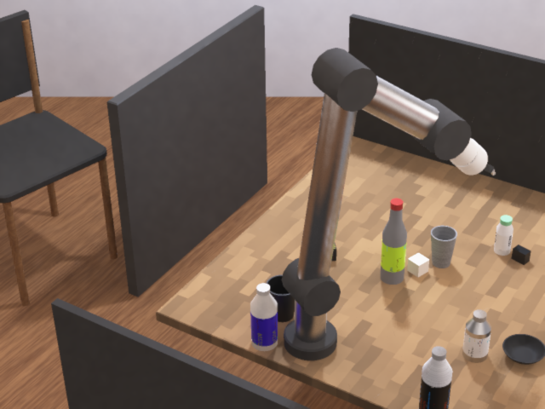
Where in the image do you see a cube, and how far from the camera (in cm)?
(418, 265), 266.1 cm

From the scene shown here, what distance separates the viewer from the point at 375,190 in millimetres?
3010

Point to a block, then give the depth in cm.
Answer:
(521, 255), 270.9 cm

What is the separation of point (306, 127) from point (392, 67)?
1627 mm

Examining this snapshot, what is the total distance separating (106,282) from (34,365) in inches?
18.26

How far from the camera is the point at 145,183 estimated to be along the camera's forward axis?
353.8 centimetres

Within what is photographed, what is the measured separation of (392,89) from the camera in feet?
7.053

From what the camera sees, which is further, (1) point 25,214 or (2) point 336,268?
(1) point 25,214

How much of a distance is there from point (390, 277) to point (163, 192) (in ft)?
4.026

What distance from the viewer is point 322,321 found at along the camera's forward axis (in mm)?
2411

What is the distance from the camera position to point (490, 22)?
4670mm

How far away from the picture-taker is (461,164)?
234.6cm

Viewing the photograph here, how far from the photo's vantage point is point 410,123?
7.146 ft

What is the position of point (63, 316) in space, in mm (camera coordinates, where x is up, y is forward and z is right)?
(-235, 2228, -438)

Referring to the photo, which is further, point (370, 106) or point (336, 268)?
point (336, 268)

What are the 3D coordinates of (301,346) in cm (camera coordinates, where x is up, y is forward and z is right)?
(-32.3, 242.4, 6.5)

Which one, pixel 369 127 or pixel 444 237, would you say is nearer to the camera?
pixel 444 237

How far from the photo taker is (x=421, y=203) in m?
2.954

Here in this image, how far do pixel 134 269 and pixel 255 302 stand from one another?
131.2 cm
